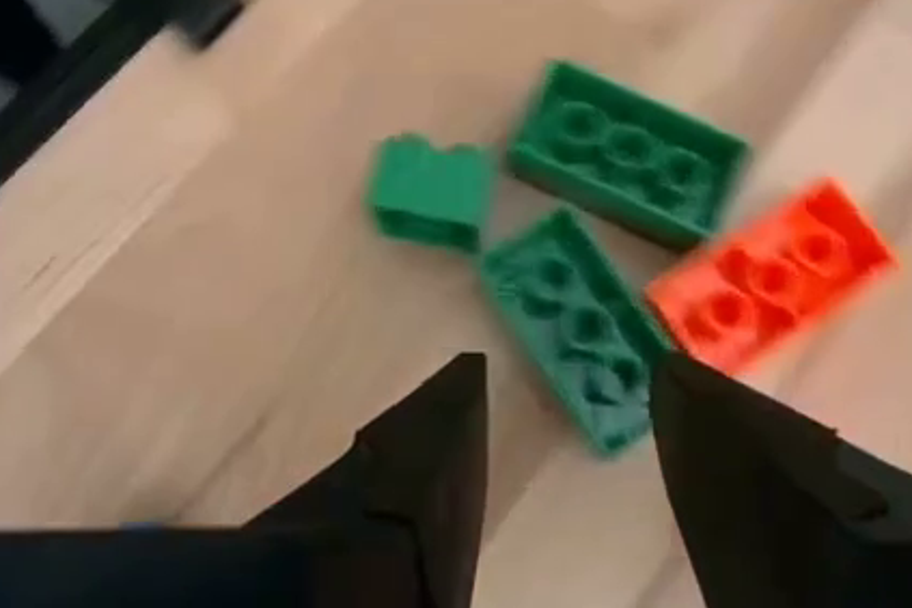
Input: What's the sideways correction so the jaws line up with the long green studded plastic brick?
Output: For the long green studded plastic brick: 0.9 cm to the right.
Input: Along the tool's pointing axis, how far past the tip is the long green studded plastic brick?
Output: Looks like 7.8 cm.
